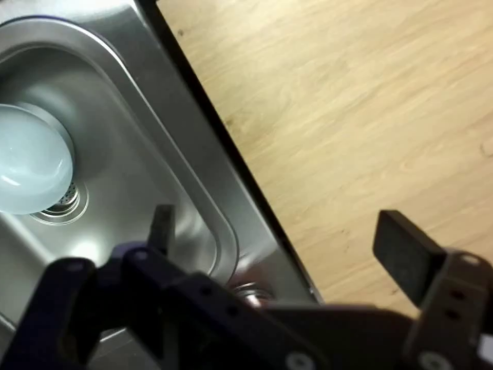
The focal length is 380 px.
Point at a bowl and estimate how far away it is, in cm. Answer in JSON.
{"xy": [7, 150], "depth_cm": 61.8}
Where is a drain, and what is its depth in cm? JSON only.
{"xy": [64, 211], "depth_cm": 66.2}
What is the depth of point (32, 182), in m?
0.632
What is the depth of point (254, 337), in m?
0.074
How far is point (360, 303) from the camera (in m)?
0.608
